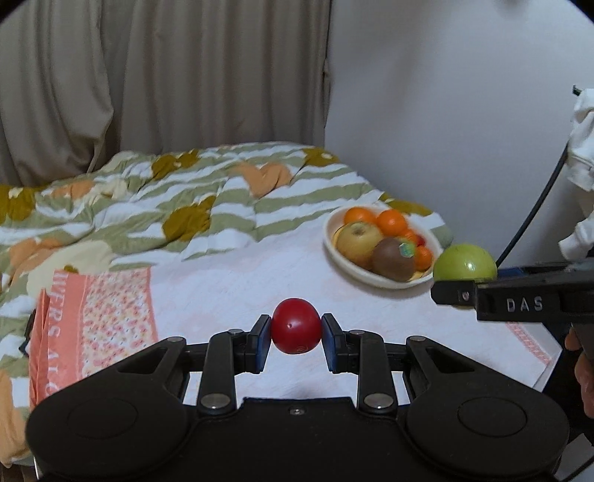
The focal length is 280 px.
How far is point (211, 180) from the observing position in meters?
0.95

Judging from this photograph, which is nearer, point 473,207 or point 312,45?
point 473,207

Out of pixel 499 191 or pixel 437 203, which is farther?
pixel 437 203

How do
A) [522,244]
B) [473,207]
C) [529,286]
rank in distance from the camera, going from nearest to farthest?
[529,286] < [522,244] < [473,207]

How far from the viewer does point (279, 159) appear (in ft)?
3.56

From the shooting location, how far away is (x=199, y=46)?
37.52 inches

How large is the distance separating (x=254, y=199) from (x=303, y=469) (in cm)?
88.7

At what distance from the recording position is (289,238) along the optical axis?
462 mm

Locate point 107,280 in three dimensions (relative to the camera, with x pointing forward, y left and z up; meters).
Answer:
(0.362, 0.298, -0.034)

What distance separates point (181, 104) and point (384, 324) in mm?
1337

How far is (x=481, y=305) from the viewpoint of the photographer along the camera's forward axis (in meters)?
0.12

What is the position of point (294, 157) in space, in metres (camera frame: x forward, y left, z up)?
(1.114, 0.010, 0.425)

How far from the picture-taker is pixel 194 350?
0.10 m

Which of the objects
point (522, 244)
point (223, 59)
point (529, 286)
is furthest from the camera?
point (223, 59)

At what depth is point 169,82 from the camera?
101.5 centimetres

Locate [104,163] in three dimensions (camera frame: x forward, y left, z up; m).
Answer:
(1.032, 0.924, 0.455)

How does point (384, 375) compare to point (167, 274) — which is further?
point (167, 274)

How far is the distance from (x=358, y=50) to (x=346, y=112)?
336 mm

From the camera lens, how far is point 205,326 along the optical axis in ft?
1.03

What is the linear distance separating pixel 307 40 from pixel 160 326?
1.50 metres

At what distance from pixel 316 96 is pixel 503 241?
3.771 feet

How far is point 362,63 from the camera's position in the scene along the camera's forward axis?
1.01 meters

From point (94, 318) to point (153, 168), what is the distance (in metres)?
0.88
